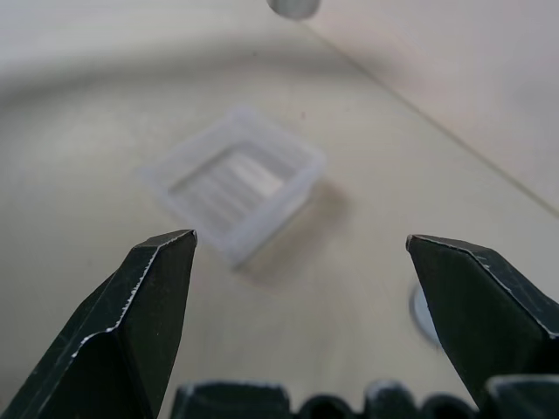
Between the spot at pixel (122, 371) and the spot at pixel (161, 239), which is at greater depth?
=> the spot at pixel (161, 239)
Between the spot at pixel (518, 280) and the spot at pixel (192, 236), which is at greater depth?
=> the spot at pixel (192, 236)
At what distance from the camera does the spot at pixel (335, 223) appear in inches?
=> 10.3 in
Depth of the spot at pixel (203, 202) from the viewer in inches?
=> 10.6 in
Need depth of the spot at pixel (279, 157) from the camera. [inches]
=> 11.8 in
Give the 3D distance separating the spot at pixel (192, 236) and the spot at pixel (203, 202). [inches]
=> 6.7 in
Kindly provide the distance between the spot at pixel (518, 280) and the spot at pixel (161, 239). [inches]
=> 3.1 in
